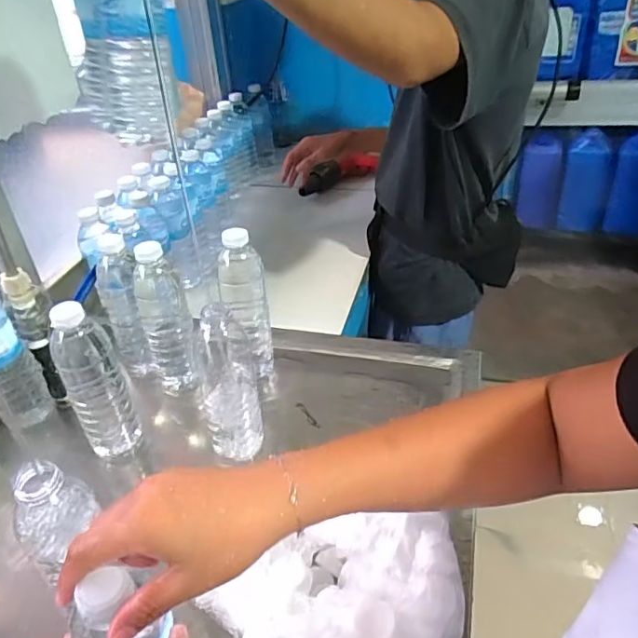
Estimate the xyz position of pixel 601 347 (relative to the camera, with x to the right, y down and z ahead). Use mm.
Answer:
(1078, 109, 2133)

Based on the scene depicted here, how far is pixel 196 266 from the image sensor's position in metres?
1.04

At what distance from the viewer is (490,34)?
60.7 cm

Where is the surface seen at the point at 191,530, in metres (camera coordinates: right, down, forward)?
(-0.074, 0.123, 0.319)

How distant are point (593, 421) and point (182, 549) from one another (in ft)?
0.86

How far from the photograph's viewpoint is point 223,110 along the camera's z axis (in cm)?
123.0

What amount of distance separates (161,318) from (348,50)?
0.38 metres

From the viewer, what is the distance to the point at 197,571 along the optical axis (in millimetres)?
317

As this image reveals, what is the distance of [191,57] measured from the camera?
50.44 inches

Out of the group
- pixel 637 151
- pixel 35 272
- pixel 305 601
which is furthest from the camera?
pixel 637 151

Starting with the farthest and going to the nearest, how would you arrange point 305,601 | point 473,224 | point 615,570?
1. point 473,224
2. point 305,601
3. point 615,570

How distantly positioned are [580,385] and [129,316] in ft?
1.73

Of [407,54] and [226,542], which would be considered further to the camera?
[407,54]

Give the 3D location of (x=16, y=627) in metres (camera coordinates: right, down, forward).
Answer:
(-0.370, 0.376, 0.667)

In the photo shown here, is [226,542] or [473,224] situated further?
[473,224]

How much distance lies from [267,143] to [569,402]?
119.0 centimetres

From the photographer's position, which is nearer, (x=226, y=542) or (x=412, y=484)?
(x=226, y=542)

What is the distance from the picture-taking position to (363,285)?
1.02 meters

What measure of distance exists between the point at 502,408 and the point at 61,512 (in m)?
0.34

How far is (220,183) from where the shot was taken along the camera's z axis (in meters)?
1.07

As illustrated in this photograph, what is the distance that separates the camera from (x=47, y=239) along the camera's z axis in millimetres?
818

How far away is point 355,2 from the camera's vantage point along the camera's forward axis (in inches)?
19.58

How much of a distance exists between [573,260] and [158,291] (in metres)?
2.21
